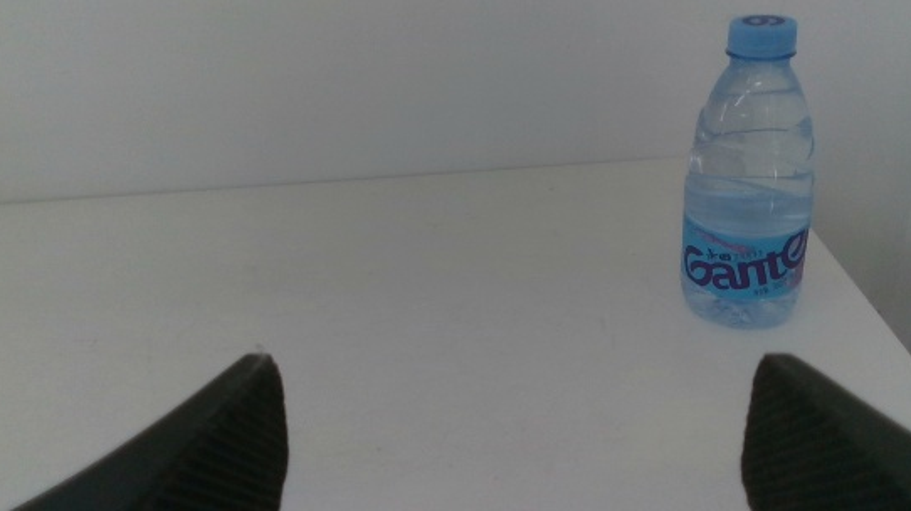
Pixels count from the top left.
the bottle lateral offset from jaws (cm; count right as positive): 13
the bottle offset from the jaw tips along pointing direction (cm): 26
